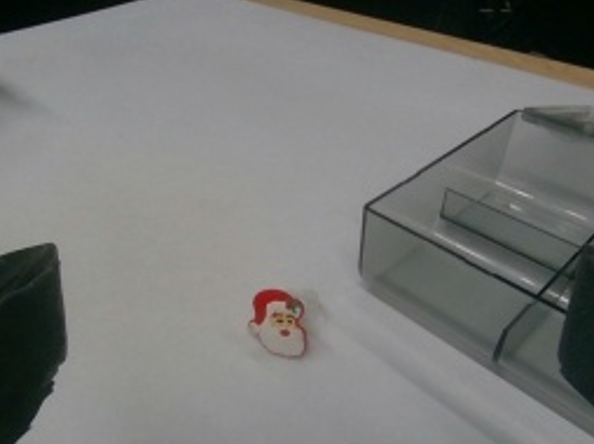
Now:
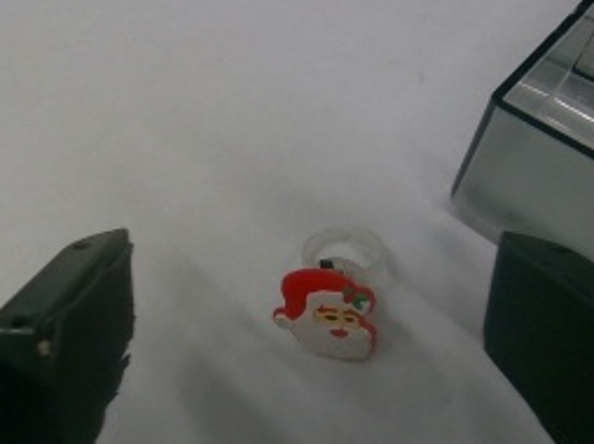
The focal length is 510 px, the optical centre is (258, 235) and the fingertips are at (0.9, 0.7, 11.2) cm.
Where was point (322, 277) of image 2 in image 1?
[274, 292]
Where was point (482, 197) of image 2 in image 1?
[385, 280]
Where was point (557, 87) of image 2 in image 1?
[434, 224]
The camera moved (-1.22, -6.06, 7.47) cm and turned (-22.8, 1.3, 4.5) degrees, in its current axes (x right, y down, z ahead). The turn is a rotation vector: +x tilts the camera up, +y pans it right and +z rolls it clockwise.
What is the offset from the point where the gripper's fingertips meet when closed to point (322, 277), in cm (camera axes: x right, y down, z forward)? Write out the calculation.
In image 1: (274, 292)
Lens distortion: small
With the camera's turn undone = (274, 292) rotated by (22.8, -1.3, -4.5) degrees = (259, 84)
Disparity in y = 84 - 277 = -193 px
Pixels from centre = 84 - 235 = -151 px
Depth = (focal length * move down - pixels from centre * move ahead) / disparity = (510 * (-6.06) - (-151) * 7.47) / (-193) = (-3090.6 - (-1127.97)) / (-193) = -1962.63 / (-193) = 10.2 cm
Right of the camera = (x - centre x) * depth / focal length = (322 - 258) * 10.2 / 510 = 1.3 cm
Down from the camera = (y - centre y) * depth / focal length = (277 - 235) * 10.2 / 510 = 0.8 cm
Offset = (right, down, depth) - fingertips = (1.3, 0.8, 10.2) - (0.9, 0.7, 11.2) = (0.4, 0.1, -1.0) cm
Between the fingers? yes
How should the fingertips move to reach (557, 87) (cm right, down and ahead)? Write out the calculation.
In image 1: (434, 224)
Lens distortion: small
With the camera's turn undone = (434, 224) rotated by (22.8, -1.3, -4.5) degrees = (428, -7)
Disparity in x = 428 - 557 = -129 px
Pixels from centre = 428 - 258 = 170 px
Depth = (focal length * move right - pixels from centre * move ahead) / disparity = (510 * (-1.22) - 170 * 7.47) / (-129) = (-622.2 - 1269.9) / (-129) = -1892.1 / (-129) = 14.7 cm
Right of the camera = (x - centre x) * depth / focal length = (557 - 258) * 14.7 / 510 = 8.6 cm
Down from the camera = (y - centre y) * depth / focal length = (87 - 235) * 14.7 / 510 = -4.3 cm
Offset = (right, down, depth) - fingertips = (8.6, -4.3, 14.7) - (0.9, 0.7, 11.2) = (7.7, -5.0, 3.5) cm
Between the fingers? no
